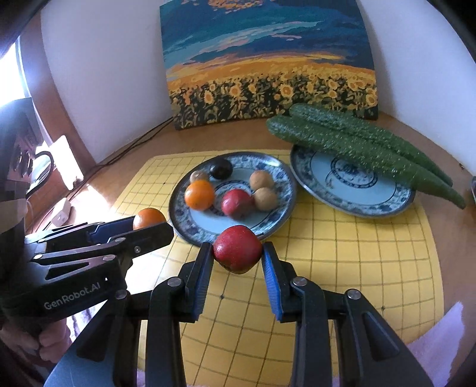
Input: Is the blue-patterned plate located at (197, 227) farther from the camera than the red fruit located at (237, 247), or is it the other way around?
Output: blue-patterned plate
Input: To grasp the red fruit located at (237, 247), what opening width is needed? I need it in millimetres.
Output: 28
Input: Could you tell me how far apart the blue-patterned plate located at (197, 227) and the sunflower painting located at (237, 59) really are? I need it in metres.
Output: 0.355
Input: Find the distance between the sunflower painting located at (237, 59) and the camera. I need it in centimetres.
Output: 31.0
